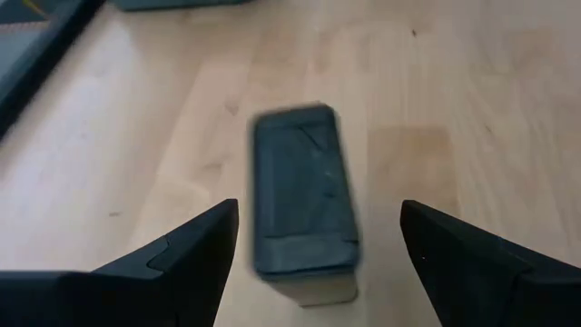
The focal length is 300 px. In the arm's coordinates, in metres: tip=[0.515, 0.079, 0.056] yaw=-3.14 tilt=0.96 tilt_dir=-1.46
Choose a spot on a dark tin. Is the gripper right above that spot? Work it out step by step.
Dark tin: pixel (302, 193)
Going straight down, the gripper lands at: (320, 217)
Gap right in the picture ≈ -0.003 m
Gap up in the picture ≈ -0.004 m
Picture right, in the arm's axes = (cos(yaw), sin(yaw)) = (cos(-3.14), sin(-3.14)) = (-1.000, -0.002)
Picture up, in the arm's axes = (-sin(yaw), cos(yaw)) = (0.002, -1.000)
Move = gap right × picture right + gap up × picture up = -0.003 × (-1.000, -0.002) + (-0.004) × (0.002, -1.000) = (0.003, 0.004) m
Goal = tip + move = (0.515, 0.079) + (0.003, 0.004) = (0.518, 0.083) m
Distance to move = √(0.003² + 0.004²) = 0.005 m
Lined up (within 0.02 m)? 0.005 < 0.02, so yes
